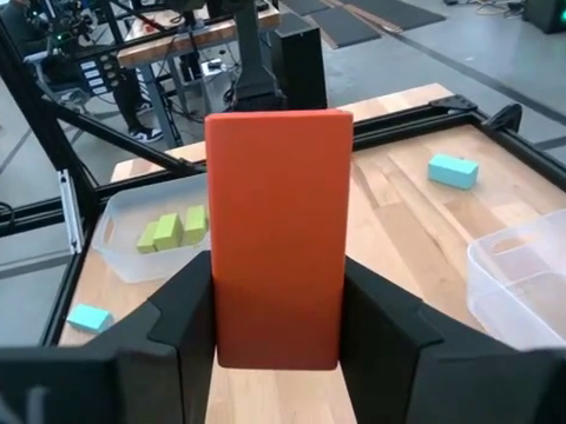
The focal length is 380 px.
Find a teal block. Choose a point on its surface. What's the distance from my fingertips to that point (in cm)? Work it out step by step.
Where the fingertips would meet: at (266, 272), depth ≈ 10.9 cm
Teal block: at (452, 171), depth ≈ 55.1 cm
Ahead = object depth − fingertip depth = 55.1 − 10.9 = 44.2 cm
Right of the fingertips ≈ 31.6 cm
Down from the fingertips ≈ -7.2 cm
Distance = √(ahead² + right² + down²) = √(44.2² + 31.6² + (-7.2)²) = 54.8 cm
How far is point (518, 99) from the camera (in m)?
2.230
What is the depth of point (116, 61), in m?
1.839
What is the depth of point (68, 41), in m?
1.867
